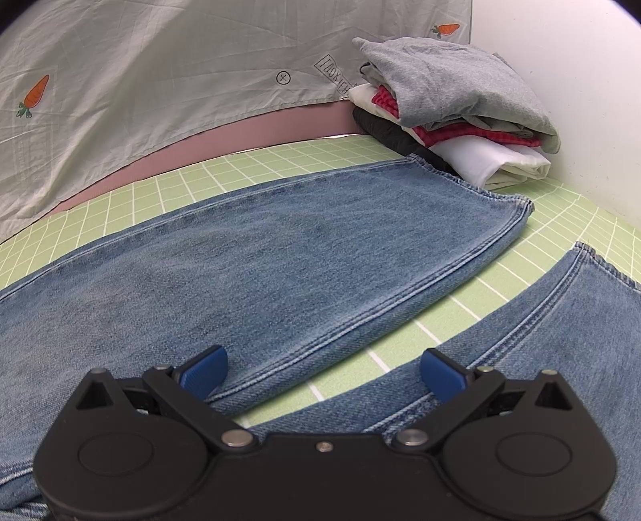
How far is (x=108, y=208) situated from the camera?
0.309m

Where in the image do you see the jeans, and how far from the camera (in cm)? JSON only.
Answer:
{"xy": [280, 261], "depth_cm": 21.6}

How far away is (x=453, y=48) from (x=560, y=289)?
0.398 metres

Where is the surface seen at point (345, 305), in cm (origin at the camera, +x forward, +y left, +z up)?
(18.1, -1.1, -1.7)

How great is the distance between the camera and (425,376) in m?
0.128

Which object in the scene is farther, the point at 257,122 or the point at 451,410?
the point at 257,122

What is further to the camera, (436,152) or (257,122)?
(257,122)

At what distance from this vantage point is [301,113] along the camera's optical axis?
1.622ft

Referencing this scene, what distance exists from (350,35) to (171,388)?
63.1cm

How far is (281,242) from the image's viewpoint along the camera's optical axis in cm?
23.1

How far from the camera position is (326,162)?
40.8cm

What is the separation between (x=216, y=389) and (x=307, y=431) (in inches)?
1.89

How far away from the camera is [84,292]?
17.9 cm

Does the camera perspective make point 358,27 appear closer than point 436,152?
No

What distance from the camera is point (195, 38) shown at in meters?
0.316

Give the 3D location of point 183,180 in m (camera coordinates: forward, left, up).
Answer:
(0.364, 0.198, 0.134)

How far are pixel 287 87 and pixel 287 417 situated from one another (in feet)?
1.756

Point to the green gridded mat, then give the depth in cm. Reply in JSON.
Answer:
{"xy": [132, 200], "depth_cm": 32.1}

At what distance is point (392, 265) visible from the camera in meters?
0.216
